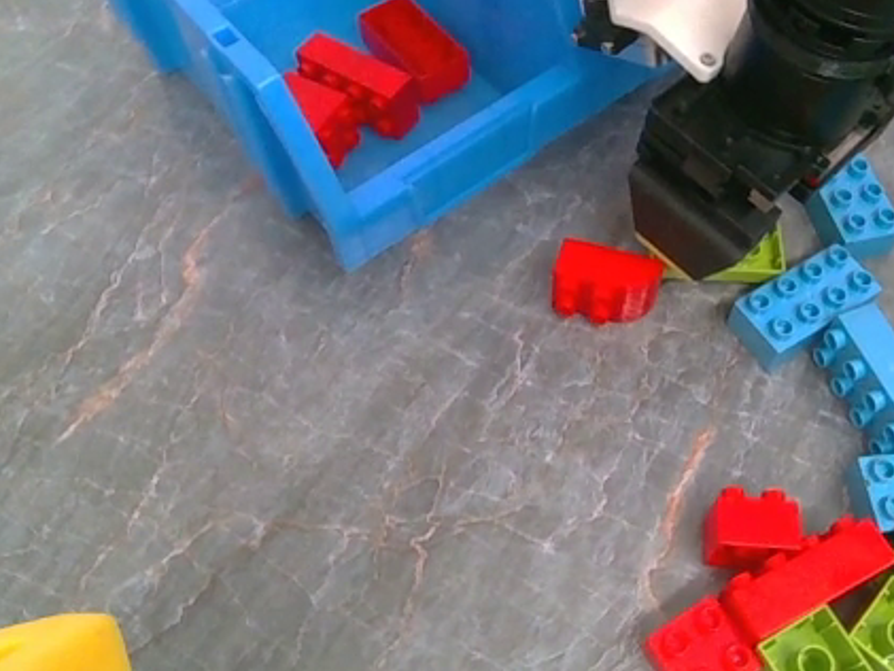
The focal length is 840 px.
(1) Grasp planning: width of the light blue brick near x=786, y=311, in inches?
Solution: 1.2 inches
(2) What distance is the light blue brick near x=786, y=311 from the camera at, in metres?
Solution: 0.379 metres
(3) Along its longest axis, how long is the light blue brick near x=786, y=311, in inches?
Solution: 2.6 inches
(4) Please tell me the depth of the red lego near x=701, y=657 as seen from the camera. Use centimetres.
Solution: 30.5 centimetres
